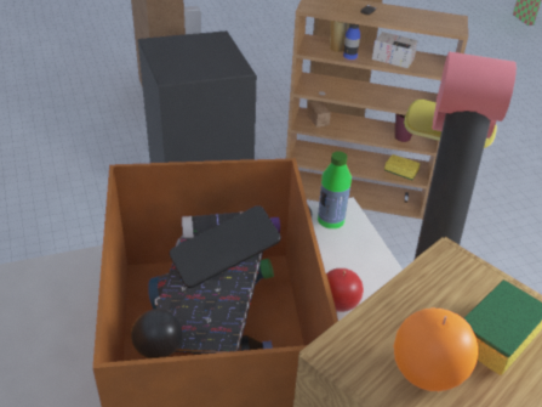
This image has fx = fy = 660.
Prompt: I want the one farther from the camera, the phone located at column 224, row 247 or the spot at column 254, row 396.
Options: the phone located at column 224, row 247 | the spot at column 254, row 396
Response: the phone located at column 224, row 247

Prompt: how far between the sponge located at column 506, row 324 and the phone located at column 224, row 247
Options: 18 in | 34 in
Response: 18 in

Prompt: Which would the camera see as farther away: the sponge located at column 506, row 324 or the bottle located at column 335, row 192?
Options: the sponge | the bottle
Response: the bottle

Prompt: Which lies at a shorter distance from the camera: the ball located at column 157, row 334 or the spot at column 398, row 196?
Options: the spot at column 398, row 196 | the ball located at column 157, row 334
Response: the ball located at column 157, row 334

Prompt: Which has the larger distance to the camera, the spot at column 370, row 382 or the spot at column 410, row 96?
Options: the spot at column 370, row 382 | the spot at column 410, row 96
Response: the spot at column 410, row 96

